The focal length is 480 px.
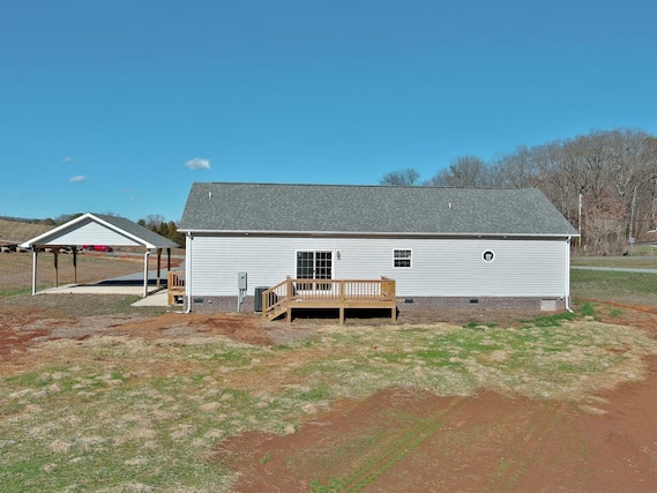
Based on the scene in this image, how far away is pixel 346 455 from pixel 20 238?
2908 inches

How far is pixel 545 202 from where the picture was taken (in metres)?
20.5

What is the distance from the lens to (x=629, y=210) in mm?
56045

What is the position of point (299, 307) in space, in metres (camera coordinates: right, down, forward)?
(-0.95, 2.02, 15.92)

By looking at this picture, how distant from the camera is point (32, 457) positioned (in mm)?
5478

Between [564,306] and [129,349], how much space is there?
50.4ft

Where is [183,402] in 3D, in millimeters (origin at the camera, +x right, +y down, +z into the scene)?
(-2282, 2447, 7590)

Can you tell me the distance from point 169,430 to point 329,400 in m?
2.59

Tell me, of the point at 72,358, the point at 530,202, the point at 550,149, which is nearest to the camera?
the point at 72,358

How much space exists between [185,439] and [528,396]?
18.5 ft

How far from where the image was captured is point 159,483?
4.92 m

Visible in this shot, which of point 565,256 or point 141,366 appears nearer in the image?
point 141,366

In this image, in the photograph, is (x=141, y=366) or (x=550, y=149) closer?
(x=141, y=366)

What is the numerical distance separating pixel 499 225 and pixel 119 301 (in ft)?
51.5

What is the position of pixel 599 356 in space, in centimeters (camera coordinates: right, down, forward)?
(634, 256, 1122)

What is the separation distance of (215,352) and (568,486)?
7919 mm

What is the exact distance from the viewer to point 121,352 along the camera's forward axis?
10954 millimetres

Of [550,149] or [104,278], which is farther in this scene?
[550,149]

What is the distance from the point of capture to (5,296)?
21718mm

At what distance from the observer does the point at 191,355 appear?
1085 cm

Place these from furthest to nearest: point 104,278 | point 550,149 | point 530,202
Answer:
point 550,149 → point 104,278 → point 530,202

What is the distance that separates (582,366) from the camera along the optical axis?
10.3 meters

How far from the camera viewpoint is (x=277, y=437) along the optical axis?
6334 mm
